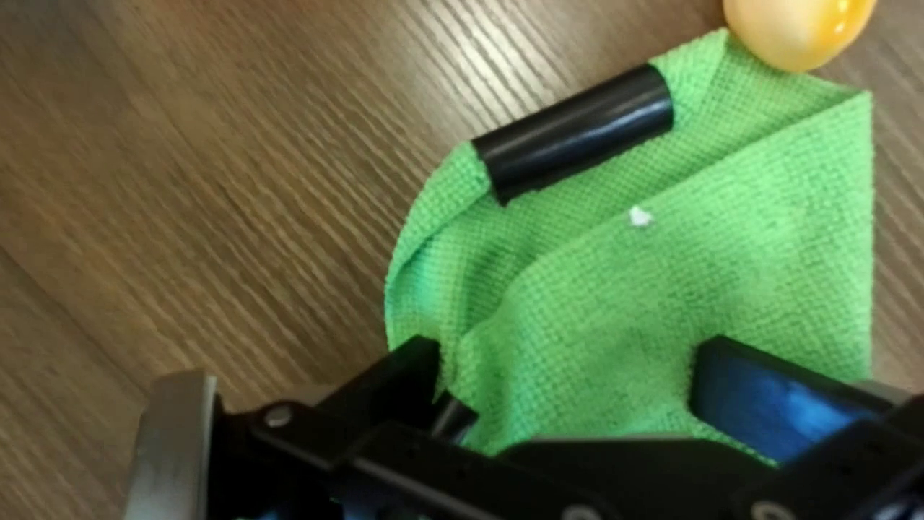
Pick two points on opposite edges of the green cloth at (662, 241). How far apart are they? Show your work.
Real span ≈ 12.4 cm
Endpoints: (397, 242), (873, 241)
Apparent span = sqrt((873 - 397)^2 + (242 - 241)^2) = 476 px
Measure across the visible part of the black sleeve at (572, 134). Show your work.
Real span ≈ 5.2 cm
Endpoints: (488, 172), (669, 93)
Apparent span = sqrt((669 - 488)^2 + (172 - 93)^2) = 197 px
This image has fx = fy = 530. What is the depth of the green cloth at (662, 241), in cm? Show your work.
Distance = focal length * real span / apparent span = 530 * 12.4 / 476 = 13.8 cm
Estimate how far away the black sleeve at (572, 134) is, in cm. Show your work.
Distance = focal length * real span / apparent span = 530 * 5.2 / 197 = 14.0 cm
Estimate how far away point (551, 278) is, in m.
0.14
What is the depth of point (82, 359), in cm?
15.7
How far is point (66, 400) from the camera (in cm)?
15.7
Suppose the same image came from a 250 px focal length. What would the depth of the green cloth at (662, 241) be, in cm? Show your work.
Distance = focal length * real span / apparent span = 250 * 12.4 / 476 = 6.5 cm
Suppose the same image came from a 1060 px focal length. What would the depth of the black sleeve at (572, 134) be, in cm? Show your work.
Distance = focal length * real span / apparent span = 1060 * 5.2 / 197 = 28.0 cm
